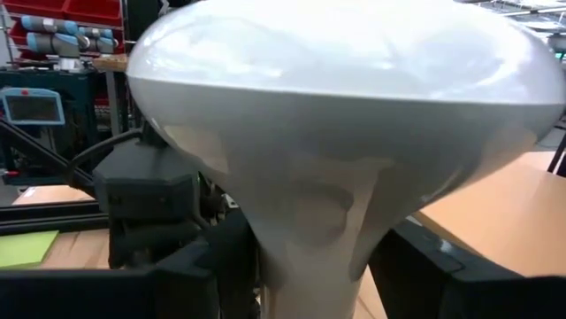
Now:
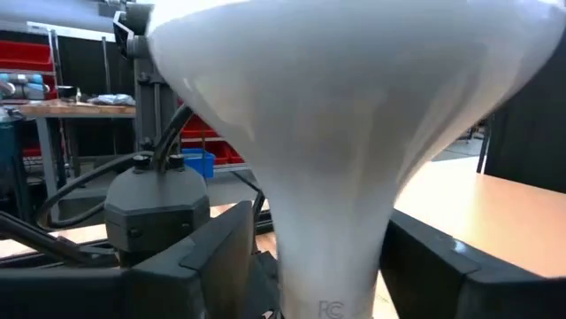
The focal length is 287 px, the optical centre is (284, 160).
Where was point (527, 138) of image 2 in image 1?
out of view
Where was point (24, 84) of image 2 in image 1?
[97, 38]
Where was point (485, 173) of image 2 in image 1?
[558, 173]
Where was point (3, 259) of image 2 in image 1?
[73, 202]
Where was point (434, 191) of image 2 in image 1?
[489, 189]
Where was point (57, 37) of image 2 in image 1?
out of view
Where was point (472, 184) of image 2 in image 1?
[538, 186]
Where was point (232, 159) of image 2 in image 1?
hidden
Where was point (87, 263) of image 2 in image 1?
hidden
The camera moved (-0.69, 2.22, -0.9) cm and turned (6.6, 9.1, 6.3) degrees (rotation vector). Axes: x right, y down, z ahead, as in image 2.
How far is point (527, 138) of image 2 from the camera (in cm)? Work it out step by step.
Match in image 1: out of view, so can't triangulate
Estimated depth ≈ 103.2 cm
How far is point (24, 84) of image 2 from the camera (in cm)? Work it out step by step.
Match in image 1: (97, 38)
Lens distortion: small
Without the rotation = (97, 38) rotated by (-6.6, -9.1, -6.3) degrees = (21, 88)
Parallax in y = 88 − 84 = 4 px, too small to triangulate
Estimated depth ≈ 205.4 cm
